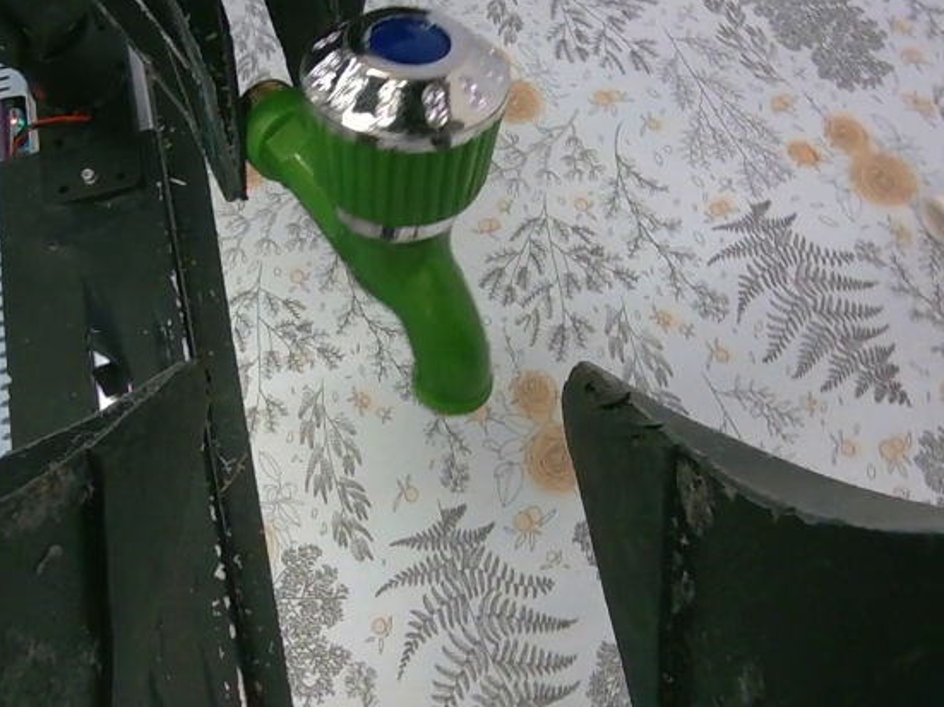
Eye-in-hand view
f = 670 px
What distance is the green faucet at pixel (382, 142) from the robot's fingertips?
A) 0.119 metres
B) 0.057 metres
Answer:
B
